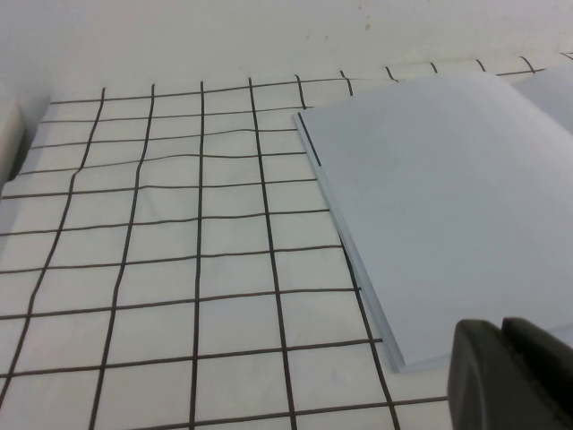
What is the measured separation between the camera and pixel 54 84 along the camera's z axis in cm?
54.8

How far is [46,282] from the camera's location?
360 millimetres

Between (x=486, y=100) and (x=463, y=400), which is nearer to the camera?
(x=463, y=400)

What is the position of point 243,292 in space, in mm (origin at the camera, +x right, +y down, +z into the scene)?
(-26, 45, 348)

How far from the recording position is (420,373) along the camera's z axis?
0.297m

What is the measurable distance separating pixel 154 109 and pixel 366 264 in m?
0.287

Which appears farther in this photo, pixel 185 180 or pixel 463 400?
pixel 185 180

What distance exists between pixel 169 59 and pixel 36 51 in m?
0.125

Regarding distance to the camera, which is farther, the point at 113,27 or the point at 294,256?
the point at 113,27

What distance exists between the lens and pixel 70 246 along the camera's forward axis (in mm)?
387

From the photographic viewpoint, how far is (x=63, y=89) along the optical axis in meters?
0.552

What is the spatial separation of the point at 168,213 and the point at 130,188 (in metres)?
0.049

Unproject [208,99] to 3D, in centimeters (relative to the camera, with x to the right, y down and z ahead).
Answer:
(-7.5, -12.3, 54.4)

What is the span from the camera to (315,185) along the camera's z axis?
43.0 cm

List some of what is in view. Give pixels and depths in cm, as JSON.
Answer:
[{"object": "book", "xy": [448, 198], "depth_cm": 40.1}]

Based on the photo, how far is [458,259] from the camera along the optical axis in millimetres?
355

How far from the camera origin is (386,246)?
36.9 centimetres

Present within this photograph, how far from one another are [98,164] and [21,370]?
0.205 meters
